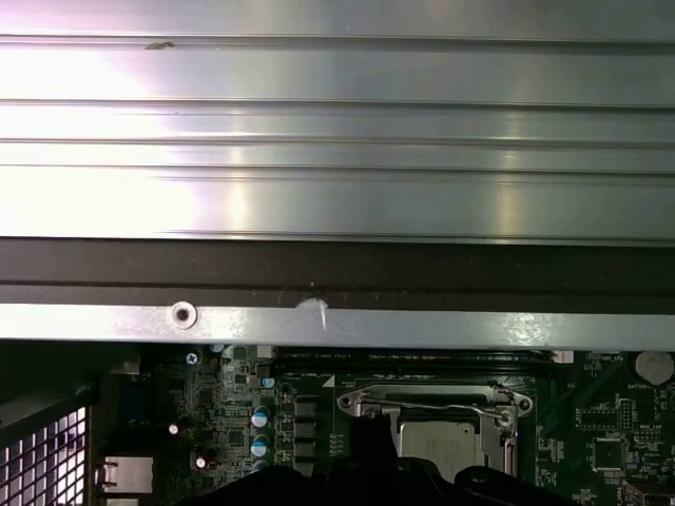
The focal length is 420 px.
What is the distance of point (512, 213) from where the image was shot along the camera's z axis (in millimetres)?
243

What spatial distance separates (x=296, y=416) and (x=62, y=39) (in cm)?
25.9

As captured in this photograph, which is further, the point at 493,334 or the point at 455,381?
the point at 455,381

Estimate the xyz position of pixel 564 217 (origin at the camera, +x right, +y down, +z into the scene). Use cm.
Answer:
(13.2, -2.4, 24.0)

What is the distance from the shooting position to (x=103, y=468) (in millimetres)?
190

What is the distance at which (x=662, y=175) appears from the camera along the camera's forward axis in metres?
0.233

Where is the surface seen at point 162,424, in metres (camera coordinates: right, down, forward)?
(-0.091, 0.087, 0.219)

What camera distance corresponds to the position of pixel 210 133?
0.246m

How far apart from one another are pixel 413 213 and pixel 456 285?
0.177 m

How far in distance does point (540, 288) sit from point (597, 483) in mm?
211

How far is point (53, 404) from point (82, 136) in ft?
0.534

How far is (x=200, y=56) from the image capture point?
0.245 metres

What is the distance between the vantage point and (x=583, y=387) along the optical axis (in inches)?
8.68

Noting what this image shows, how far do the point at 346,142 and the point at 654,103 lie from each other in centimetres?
17.4

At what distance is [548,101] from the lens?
0.238 m

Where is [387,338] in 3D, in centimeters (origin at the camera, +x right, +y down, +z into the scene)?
(0.9, 1.4, 7.4)

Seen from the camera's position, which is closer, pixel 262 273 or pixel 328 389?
pixel 262 273

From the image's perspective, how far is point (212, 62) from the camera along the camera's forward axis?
245 mm

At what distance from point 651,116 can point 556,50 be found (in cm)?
6.5

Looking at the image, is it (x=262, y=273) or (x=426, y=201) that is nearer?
(x=262, y=273)

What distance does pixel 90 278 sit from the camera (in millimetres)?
74
